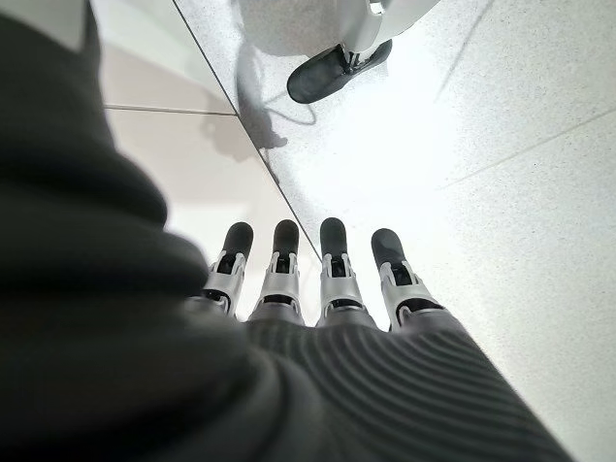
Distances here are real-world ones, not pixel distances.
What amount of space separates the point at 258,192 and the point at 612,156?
0.599 metres

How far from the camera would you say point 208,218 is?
0.254m

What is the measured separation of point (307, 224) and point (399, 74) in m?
0.303

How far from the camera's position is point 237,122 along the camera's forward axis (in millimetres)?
446

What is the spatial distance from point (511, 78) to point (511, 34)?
6.3 centimetres

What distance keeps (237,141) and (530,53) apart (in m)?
0.477

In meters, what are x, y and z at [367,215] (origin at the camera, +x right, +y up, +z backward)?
(0.115, 0.029, -0.578)

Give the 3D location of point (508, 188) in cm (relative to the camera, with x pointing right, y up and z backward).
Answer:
(35.8, 7.5, -55.0)

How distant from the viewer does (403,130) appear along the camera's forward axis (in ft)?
1.726

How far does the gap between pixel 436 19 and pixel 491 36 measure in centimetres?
9.0

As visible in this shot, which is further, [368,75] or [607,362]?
[607,362]

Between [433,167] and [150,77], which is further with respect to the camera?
[433,167]

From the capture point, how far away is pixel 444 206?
567mm

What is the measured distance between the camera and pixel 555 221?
56.4 cm

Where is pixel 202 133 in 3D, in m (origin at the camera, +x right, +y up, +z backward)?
(-0.119, 0.110, -0.319)

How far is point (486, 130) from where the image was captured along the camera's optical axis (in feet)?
1.706

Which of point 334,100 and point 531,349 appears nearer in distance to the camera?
point 334,100

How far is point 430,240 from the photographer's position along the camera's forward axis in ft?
1.933

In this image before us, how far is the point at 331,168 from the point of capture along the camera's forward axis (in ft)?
1.810

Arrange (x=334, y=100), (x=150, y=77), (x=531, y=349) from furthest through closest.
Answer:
1. (x=531, y=349)
2. (x=334, y=100)
3. (x=150, y=77)

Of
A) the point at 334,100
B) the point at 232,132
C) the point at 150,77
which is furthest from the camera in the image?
the point at 334,100

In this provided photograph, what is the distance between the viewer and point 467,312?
63.5cm

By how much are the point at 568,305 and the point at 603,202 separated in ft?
0.696
